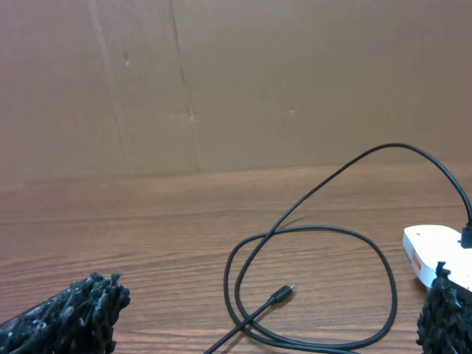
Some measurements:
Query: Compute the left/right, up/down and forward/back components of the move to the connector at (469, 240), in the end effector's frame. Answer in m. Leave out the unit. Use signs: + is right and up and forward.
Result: [0.176, -0.100, 0.165]
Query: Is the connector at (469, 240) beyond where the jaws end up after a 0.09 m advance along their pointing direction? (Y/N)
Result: Y
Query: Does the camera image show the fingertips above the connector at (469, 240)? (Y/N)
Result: N
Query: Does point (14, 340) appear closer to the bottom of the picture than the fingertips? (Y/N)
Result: Y
